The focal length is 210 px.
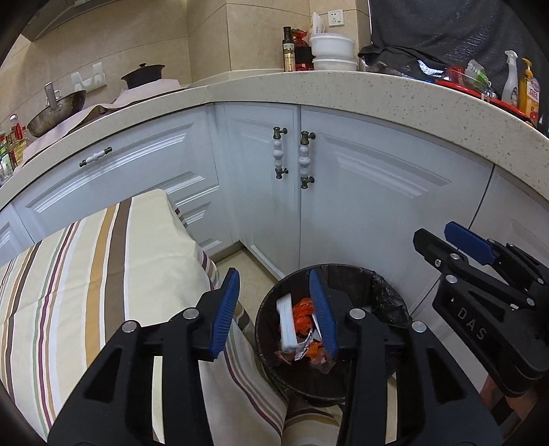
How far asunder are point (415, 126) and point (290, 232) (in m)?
0.431

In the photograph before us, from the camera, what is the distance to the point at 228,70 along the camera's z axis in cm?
64.0

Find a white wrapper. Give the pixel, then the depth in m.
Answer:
(285,325), 0.370 m

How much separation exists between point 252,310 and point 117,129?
31.32 inches

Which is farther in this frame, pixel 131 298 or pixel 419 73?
pixel 419 73

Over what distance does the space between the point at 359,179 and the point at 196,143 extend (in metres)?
0.549

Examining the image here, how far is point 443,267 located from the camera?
96mm

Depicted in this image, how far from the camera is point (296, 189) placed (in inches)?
18.51

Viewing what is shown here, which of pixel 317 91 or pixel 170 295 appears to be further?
pixel 317 91

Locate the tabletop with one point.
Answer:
(86, 273)

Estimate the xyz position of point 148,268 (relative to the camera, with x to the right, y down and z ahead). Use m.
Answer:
(-0.144, 0.052, 0.204)

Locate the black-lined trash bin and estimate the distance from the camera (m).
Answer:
(384, 298), 0.335 m

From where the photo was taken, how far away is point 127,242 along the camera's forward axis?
0.790 ft

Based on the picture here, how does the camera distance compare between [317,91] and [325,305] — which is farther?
[317,91]

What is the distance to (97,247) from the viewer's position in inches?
9.19

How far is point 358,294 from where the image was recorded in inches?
15.74

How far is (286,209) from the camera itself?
1.780 feet

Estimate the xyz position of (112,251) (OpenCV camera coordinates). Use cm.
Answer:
(-22.3, 4.1, 22.6)

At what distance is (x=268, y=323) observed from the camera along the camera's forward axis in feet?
1.183

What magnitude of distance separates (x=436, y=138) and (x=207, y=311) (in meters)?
0.290

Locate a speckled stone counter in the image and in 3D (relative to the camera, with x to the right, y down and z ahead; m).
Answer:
(343, 88), at (0.093, -0.183, 0.239)
